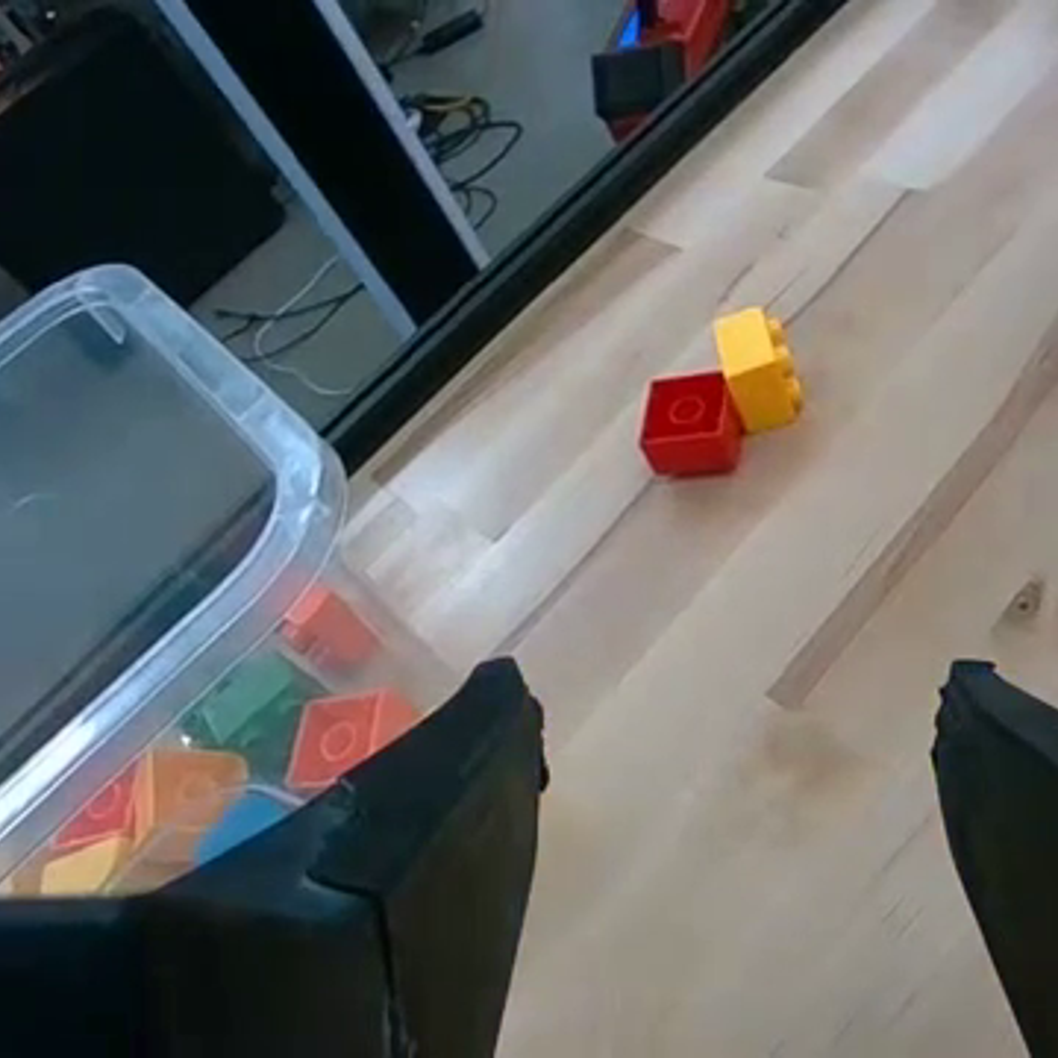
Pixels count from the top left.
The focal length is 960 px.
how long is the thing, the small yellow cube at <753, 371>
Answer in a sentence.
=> The true length of the small yellow cube at <753, 371>, not its pixel size, is 4.5 cm.
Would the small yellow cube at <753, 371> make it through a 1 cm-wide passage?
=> nope
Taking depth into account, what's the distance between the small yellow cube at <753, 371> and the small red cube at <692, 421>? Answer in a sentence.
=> The real-world distance between the small yellow cube at <753, 371> and the small red cube at <692, 421> is approximately 2.9 cm.
